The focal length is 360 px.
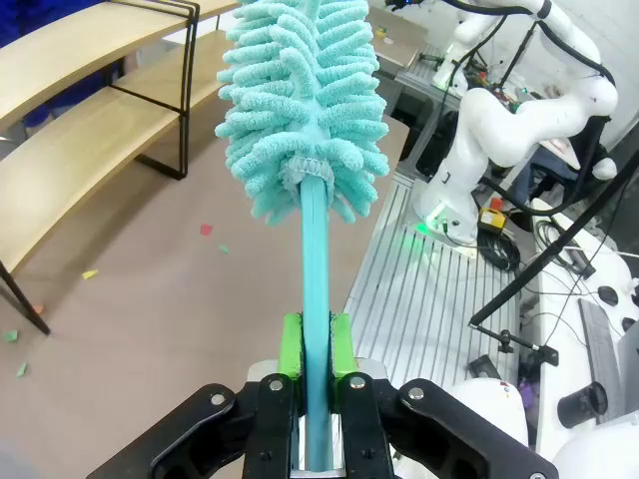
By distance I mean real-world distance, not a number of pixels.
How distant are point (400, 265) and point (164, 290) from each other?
0.59 meters

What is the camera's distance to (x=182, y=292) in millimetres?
553

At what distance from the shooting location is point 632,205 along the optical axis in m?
2.34

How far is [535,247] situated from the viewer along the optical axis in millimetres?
1009

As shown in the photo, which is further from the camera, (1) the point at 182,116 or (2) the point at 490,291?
(2) the point at 490,291

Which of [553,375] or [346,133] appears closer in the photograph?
[346,133]

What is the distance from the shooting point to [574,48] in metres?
0.61

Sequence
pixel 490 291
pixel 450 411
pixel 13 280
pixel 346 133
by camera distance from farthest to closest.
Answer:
1. pixel 490 291
2. pixel 13 280
3. pixel 346 133
4. pixel 450 411

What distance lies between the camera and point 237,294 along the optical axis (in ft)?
1.91

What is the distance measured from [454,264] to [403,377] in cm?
38.5

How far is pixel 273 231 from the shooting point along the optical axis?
0.68 m

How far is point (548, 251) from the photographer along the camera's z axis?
1.760 ft

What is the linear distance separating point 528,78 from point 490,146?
8.313ft

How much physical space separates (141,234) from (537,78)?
3.24 meters

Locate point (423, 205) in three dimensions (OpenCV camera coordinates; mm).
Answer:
(296, -116, 1014)

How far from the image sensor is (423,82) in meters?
1.77

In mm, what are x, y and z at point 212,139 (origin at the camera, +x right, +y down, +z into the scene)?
(-253, -247, 793)
